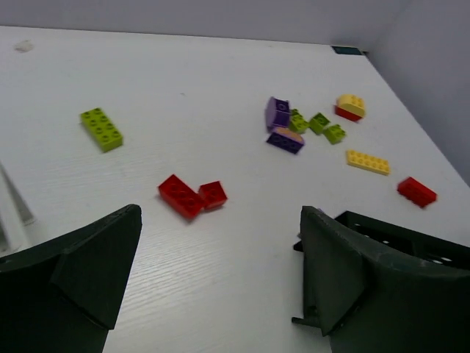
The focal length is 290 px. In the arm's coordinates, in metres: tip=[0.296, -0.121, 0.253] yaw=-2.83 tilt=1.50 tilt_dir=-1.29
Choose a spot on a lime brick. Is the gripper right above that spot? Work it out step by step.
Lime brick: pixel (108, 137)
Where the gripper would land: (160, 304)
Error right in the image ~ -0.106 m
Error up in the image ~ 0.209 m
Image right, in the arm's axes = (cos(yaw), sin(yaw)) = (cos(-2.83), sin(-2.83)) = (-0.952, -0.307)
Image up, in the arm's axes = (-sin(yaw), cos(yaw)) = (0.307, -0.952)
Move = error right * image right + error up * image up = -0.106 * (-0.952, -0.307) + 0.209 * (0.307, -0.952) = (0.165, -0.166) m
New position = tip + move = (0.296, -0.121) + (0.165, -0.166) = (0.461, -0.287) m
Length of the move = sqrt(0.165**2 + (-0.166)**2) = 0.234 m
Lined up (within 0.02 m)? 0.234 >= 0.02, so no
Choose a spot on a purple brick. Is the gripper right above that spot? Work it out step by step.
Purple brick: pixel (283, 137)
Where the gripper would land: (160, 304)
Error right in the image ~ 0.171 m
Error up in the image ~ 0.279 m
Image right, in the arm's axes = (cos(yaw), sin(yaw)) = (cos(-2.83), sin(-2.83)) = (-0.952, -0.307)
Image up, in the arm's axes = (-sin(yaw), cos(yaw)) = (0.307, -0.952)
Move = error right * image right + error up * image up = 0.171 * (-0.952, -0.307) + 0.279 * (0.307, -0.952) = (-0.077, -0.318) m
New position = tip + move = (0.296, -0.121) + (-0.077, -0.318) = (0.219, -0.439) m
Length of the move = sqrt((-0.077)**2 + (-0.318)**2) = 0.327 m
Lined up (within 0.02 m)? 0.327 >= 0.02, so no
